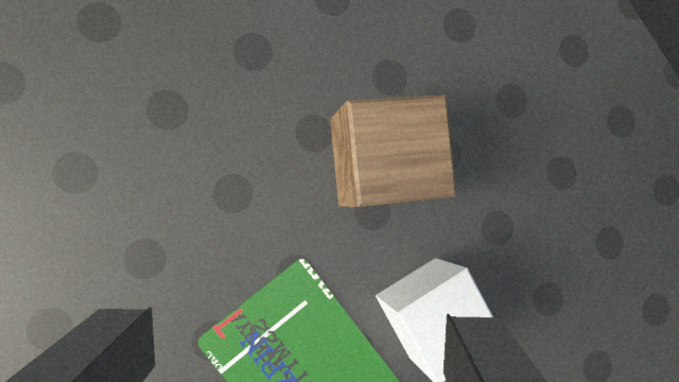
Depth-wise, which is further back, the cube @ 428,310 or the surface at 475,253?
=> The surface at 475,253
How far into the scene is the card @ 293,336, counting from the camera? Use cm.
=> 18.1 centimeters
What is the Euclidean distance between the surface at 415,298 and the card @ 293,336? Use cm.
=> 5.5 centimeters
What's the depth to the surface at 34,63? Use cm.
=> 16.6 centimeters
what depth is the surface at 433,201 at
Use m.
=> 0.195 meters
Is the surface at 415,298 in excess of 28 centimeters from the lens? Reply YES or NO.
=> NO
